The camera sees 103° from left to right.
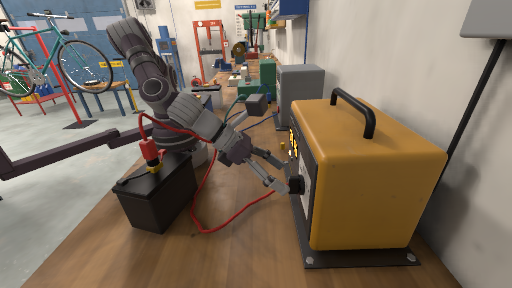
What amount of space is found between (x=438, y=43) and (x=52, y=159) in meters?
0.77

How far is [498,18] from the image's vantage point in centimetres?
22.0

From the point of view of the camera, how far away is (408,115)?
407mm

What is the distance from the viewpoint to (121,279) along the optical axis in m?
0.34

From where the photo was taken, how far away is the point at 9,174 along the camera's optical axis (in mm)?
401

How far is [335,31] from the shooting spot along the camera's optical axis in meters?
0.76

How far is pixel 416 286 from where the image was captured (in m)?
0.31

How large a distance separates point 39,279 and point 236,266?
0.33m

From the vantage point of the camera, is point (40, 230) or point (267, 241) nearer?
point (267, 241)

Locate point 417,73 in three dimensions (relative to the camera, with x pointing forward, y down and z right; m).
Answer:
(0.380, -0.129, 0.297)

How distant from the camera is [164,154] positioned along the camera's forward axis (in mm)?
479

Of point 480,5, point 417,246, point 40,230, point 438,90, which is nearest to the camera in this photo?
point 480,5

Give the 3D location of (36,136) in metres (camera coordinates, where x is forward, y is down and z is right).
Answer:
(3.124, -0.113, -3.317)

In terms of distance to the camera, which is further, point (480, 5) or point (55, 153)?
point (55, 153)

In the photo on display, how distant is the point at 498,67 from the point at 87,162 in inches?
122.28

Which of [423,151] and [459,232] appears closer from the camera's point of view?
[423,151]

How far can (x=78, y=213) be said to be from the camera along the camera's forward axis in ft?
5.52

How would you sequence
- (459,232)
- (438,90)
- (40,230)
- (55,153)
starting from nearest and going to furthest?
(459,232), (438,90), (55,153), (40,230)

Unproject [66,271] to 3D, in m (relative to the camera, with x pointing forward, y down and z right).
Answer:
(0.359, 0.221, -0.329)

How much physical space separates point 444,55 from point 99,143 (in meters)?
0.72

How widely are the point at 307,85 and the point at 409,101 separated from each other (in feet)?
1.29

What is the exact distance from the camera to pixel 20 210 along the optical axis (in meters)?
1.75

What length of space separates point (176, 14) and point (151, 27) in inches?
27.42
